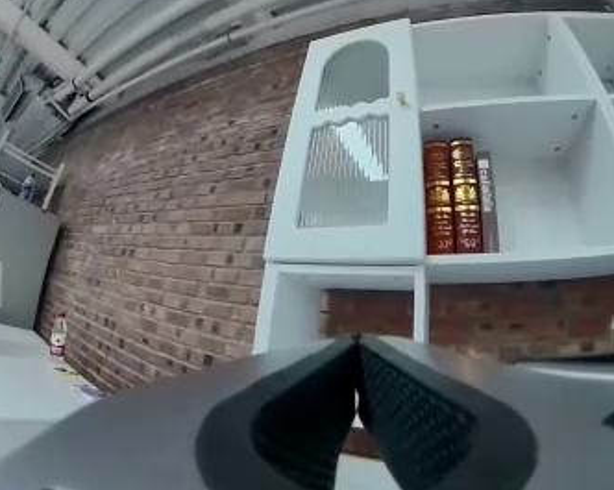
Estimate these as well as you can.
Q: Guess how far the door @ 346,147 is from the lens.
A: 53.1 cm
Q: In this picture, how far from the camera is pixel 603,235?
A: 38.1 cm
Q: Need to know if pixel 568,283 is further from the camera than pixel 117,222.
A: no
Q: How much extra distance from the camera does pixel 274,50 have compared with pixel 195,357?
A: 34.9 cm
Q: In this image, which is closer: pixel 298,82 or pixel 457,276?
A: pixel 457,276
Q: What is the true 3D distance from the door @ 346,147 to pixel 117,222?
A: 146.1 cm
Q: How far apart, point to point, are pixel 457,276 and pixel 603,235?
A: 32.9 cm
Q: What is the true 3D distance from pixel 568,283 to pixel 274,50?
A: 164.8 cm
